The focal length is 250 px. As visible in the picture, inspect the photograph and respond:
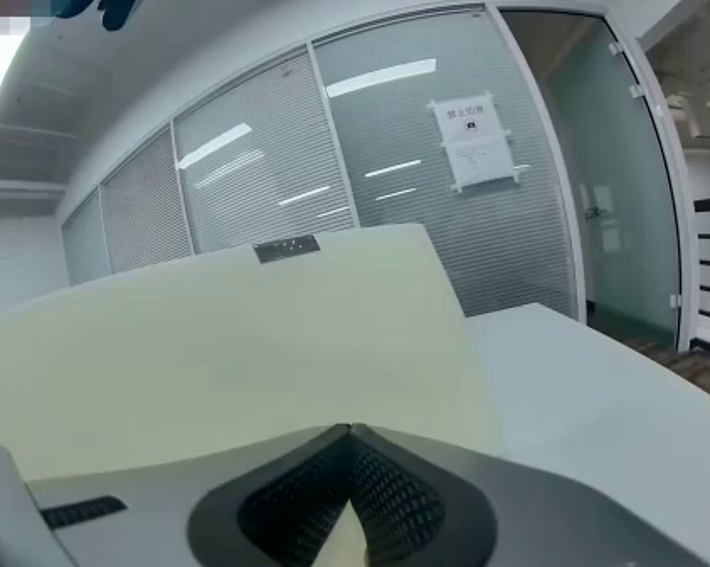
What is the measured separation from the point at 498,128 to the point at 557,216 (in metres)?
0.523

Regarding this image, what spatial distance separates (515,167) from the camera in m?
1.098

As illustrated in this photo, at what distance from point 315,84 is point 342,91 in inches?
6.57

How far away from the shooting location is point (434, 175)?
3.911 ft

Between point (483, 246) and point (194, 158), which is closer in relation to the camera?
point (483, 246)

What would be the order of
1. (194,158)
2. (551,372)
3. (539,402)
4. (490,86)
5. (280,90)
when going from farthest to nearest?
(194,158)
(280,90)
(490,86)
(551,372)
(539,402)

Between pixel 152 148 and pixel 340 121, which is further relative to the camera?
pixel 152 148

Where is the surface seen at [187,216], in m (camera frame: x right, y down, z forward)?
(-1.088, -0.457, 1.482)

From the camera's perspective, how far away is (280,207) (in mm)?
1355

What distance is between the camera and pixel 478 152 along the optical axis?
1.124 m

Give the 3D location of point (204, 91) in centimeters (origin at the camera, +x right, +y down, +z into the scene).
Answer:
(-97.5, -128.3, 133.8)

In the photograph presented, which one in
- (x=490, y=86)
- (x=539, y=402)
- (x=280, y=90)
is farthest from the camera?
(x=280, y=90)

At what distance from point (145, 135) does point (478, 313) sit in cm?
256.2

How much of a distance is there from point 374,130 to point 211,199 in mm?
1041

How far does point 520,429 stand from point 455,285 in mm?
1032

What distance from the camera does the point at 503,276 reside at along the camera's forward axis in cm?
118.2

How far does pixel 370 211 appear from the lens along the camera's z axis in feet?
4.191

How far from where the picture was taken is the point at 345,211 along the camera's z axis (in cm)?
128.7

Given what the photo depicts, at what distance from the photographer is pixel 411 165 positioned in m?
1.210

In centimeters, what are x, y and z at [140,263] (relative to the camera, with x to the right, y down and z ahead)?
(-164.0, -18.5, 162.3)

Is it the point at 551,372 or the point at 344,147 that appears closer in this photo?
the point at 551,372

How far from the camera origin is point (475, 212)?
1175 mm

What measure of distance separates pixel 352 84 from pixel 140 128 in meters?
1.717
